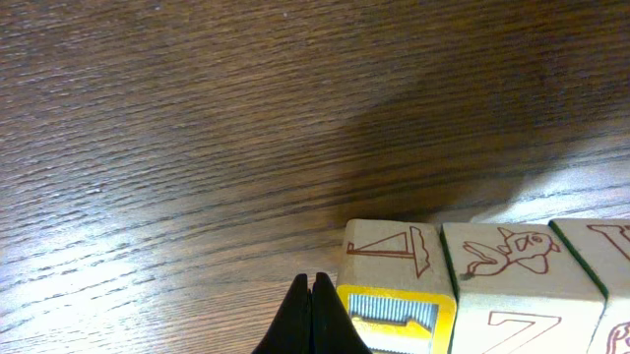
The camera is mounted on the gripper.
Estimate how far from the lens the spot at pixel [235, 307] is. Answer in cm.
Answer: 12.0 cm
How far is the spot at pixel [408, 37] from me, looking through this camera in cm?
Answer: 8.7 cm
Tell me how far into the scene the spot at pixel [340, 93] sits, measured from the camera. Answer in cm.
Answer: 9.1 cm
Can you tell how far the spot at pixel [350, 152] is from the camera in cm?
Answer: 9.9 cm
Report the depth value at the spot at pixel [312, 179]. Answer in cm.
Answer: 10.1 cm
